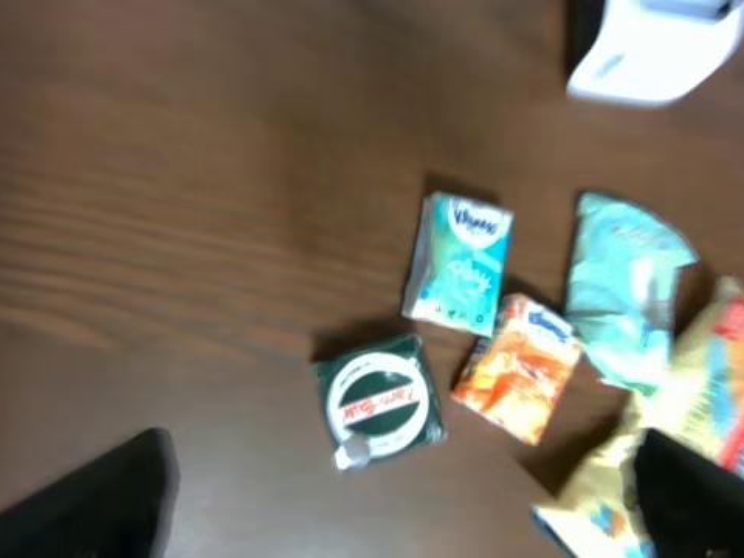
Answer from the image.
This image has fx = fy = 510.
The longest measurement of the blue tissue pack located at (462, 237) is around 7cm.
The blue tissue pack located at (462, 237) is approximately 5cm in width.
